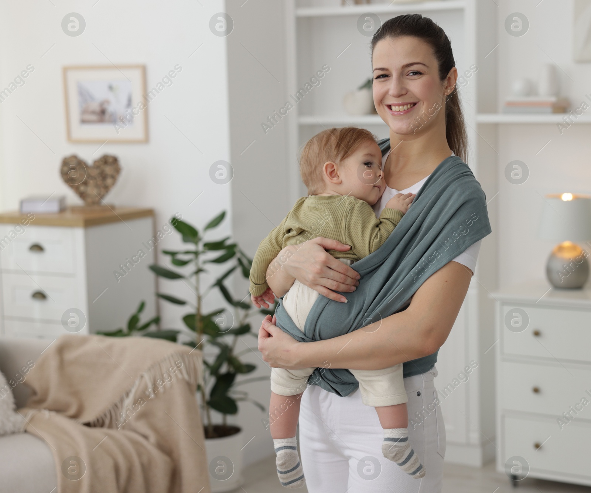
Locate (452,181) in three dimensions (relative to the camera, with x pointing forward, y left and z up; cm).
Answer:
(123, -28, 12)

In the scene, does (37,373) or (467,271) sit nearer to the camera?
(467,271)

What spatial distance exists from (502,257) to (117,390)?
1937mm

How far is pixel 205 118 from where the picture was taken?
3143mm

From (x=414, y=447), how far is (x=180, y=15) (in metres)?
2.46

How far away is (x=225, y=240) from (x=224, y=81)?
0.73 metres

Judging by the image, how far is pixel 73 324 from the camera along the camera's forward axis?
3053 millimetres

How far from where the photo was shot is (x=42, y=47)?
346 cm

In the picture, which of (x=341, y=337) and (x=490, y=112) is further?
(x=490, y=112)

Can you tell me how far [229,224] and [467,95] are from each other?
48.3 inches

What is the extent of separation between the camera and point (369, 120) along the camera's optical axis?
3.26 m

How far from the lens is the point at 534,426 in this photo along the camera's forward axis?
2.93 meters

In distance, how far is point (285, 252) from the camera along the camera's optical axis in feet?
4.49

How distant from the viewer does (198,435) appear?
2396mm

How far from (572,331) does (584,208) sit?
1.72 ft

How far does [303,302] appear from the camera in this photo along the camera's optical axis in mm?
1347

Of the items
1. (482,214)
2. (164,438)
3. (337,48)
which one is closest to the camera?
(482,214)

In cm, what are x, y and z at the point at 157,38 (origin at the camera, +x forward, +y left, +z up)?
(321, 65, 98)

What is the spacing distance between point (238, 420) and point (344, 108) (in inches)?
63.8

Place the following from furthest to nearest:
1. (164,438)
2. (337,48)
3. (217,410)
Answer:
1. (337,48)
2. (217,410)
3. (164,438)

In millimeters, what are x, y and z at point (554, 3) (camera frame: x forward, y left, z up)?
(3062, -1166, 1092)

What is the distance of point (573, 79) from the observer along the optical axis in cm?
308

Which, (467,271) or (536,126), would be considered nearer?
(467,271)
